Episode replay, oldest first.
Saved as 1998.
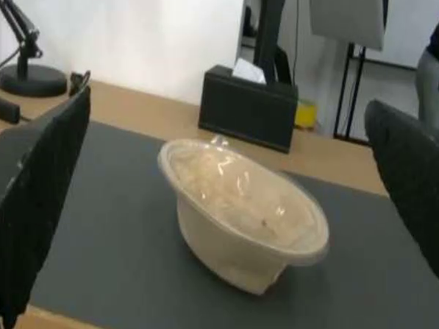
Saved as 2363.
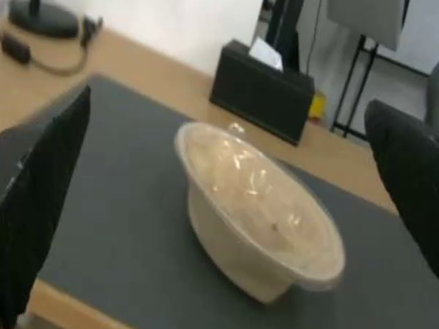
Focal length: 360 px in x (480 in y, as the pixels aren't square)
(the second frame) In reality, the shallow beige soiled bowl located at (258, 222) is 13.4 centimetres wide.
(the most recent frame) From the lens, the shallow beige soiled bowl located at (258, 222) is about 42.4 centimetres away.
